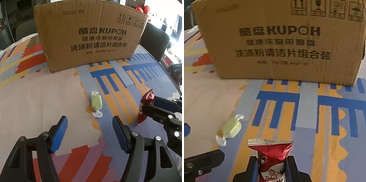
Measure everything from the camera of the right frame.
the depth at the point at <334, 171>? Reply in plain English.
13.4 cm, roughly.
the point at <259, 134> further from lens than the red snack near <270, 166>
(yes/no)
Yes
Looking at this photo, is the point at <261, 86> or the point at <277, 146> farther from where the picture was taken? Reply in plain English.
It's the point at <261, 86>.
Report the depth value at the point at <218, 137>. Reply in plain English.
The camera is 17.3 cm from the point at <218, 137>.
